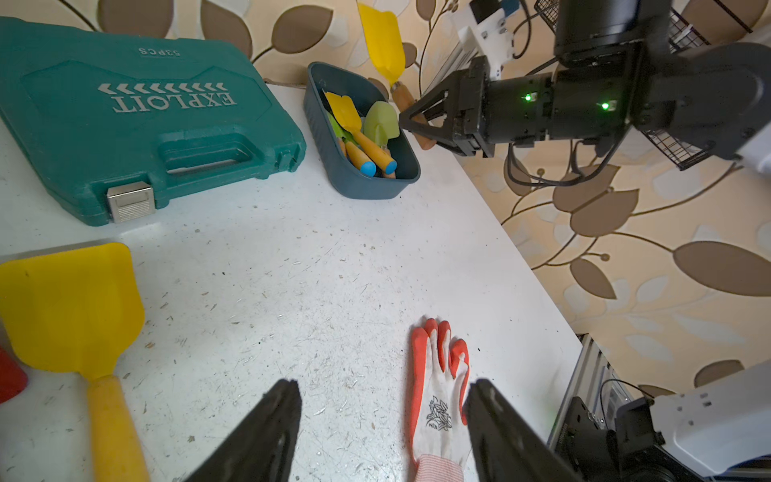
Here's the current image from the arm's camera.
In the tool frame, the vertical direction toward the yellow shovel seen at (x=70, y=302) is down.
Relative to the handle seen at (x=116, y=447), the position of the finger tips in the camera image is higher.
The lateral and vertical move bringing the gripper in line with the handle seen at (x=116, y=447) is 7 in to the left and 5 in down.
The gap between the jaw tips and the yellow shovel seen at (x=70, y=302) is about 11 in.
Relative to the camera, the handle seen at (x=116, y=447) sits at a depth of 7 in.
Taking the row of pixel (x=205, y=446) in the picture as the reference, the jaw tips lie above it.
